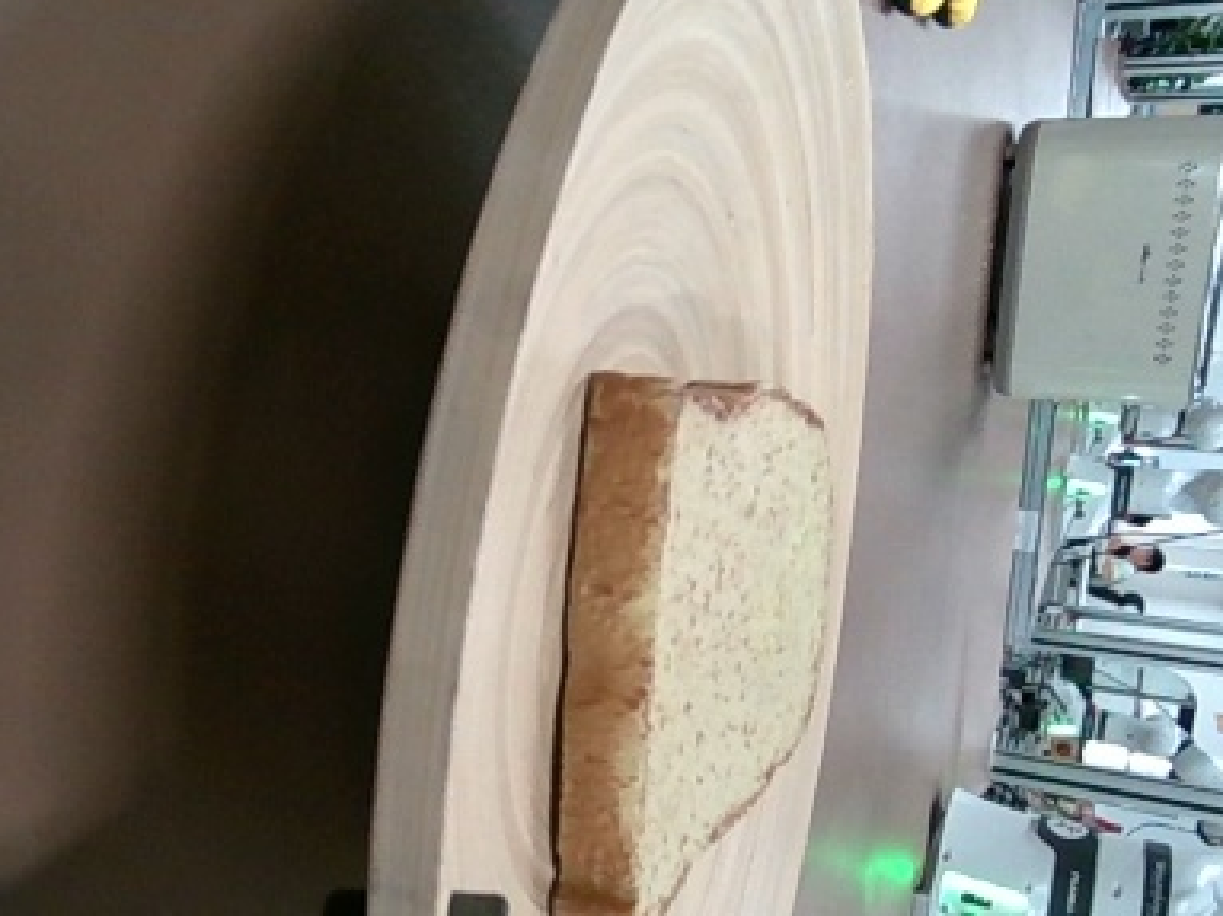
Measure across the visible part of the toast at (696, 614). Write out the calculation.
Physical size ~ 11.2 cm
Opposite edges: (675, 899), (715, 380)
Size in the image = sqrt((715 - 675)**2 + (899 - 380)**2) = 521 px
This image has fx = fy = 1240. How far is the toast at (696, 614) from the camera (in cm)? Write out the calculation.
Distance = focal length * physical size / size in the image = 1240 * 11.2 / 521 = 26.7 cm
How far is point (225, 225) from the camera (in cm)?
17.9
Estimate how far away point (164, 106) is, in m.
0.17
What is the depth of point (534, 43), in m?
0.26
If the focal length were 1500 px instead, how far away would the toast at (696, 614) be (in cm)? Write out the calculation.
Distance = focal length * physical size / size in the image = 1500 * 11.2 / 521 = 32.2 cm
